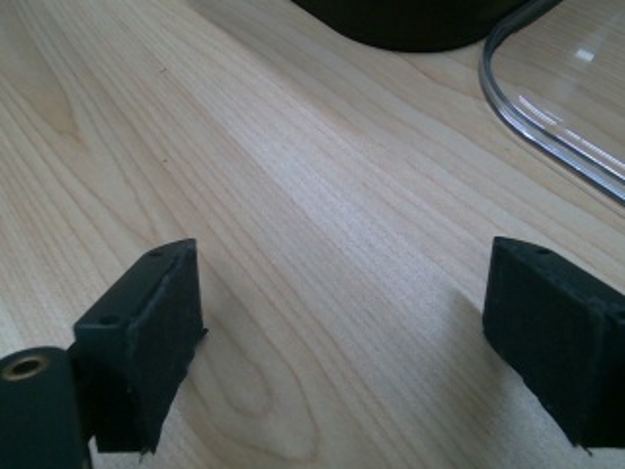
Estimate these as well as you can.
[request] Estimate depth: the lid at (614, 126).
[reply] 13.7 cm
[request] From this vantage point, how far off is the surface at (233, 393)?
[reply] 9.7 cm
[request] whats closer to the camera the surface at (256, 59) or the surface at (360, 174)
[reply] The surface at (360, 174)
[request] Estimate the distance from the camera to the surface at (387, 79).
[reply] 14.9 cm
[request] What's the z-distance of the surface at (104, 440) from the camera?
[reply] 5.9 cm
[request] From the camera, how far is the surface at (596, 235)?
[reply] 11.8 cm
